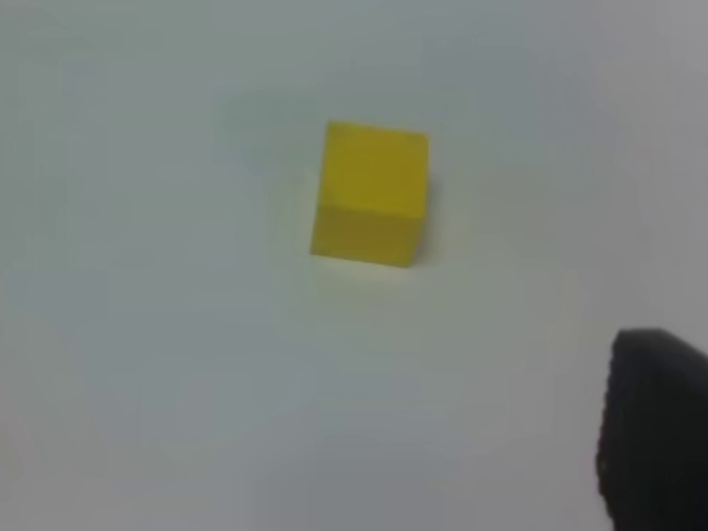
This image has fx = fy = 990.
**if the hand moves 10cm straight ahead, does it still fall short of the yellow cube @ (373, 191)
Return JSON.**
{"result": true}

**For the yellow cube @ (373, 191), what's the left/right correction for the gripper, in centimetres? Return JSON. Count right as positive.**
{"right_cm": 6.5}

